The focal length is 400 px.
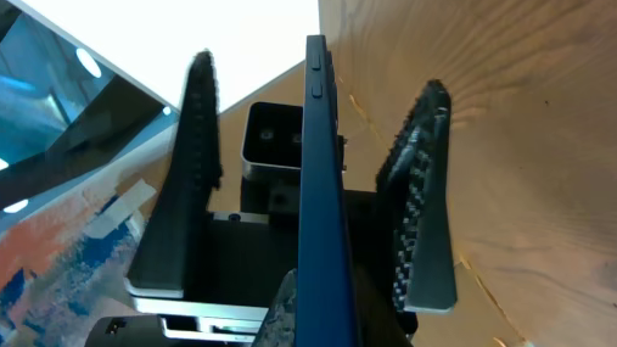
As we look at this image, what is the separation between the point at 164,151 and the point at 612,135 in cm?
89.6

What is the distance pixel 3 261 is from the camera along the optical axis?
3.027 feet

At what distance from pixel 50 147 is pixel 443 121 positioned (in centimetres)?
94.9

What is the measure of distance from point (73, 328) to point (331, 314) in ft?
3.402

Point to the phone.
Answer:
(320,182)

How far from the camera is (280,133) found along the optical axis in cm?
22.0

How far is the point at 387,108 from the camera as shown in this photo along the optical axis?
30.11 inches

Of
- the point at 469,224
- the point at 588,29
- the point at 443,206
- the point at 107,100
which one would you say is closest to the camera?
the point at 443,206

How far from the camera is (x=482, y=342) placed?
3.082ft

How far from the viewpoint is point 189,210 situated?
0.122 meters

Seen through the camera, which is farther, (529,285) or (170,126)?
(170,126)

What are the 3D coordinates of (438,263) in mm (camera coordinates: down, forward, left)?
(29, 129, -43)

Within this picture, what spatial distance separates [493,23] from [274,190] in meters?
0.252

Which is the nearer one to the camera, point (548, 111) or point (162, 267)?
point (162, 267)

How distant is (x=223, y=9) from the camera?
0.612 metres

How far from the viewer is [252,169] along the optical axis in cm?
21.2

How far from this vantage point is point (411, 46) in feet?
1.637

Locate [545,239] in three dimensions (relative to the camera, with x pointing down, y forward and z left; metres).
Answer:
(0.081, 0.484, -0.293)
